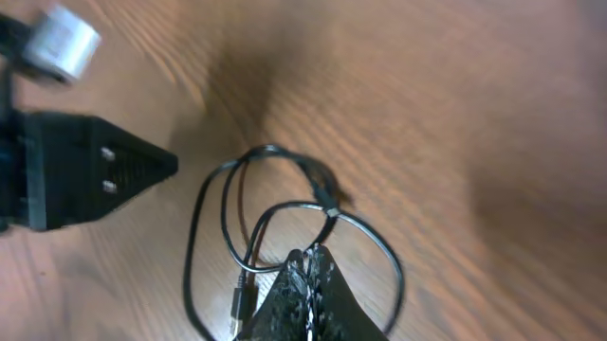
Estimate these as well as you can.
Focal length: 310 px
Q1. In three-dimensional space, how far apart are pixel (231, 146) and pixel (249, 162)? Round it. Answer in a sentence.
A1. Pixel (249, 162) lies at a distance from pixel (231, 146) of about 1 inch.

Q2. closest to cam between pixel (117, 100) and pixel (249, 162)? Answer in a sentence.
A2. Of pixel (117, 100) and pixel (249, 162), nearest the camera position is pixel (249, 162).

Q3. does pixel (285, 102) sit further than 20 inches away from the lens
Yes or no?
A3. No.

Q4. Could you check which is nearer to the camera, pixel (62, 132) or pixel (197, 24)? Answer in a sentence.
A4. Of pixel (62, 132) and pixel (197, 24), nearest the camera position is pixel (62, 132).

